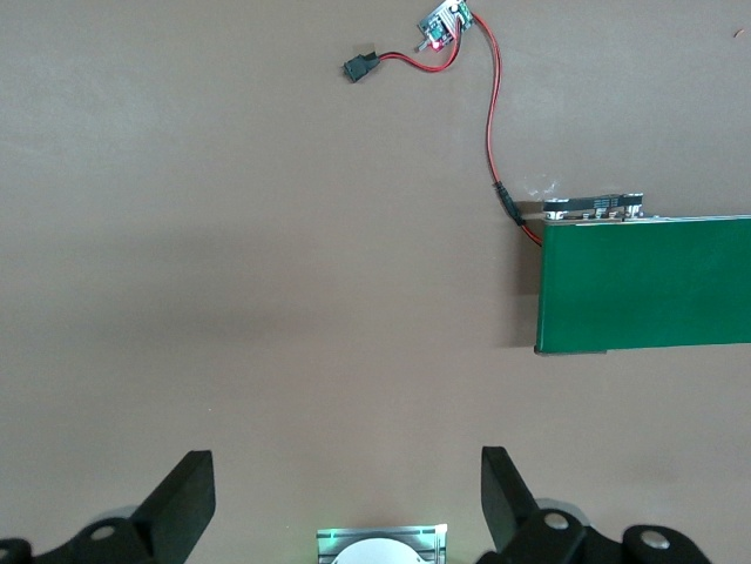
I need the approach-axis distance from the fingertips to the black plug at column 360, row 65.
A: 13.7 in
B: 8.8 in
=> A
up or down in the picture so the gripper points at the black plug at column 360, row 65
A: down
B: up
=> B
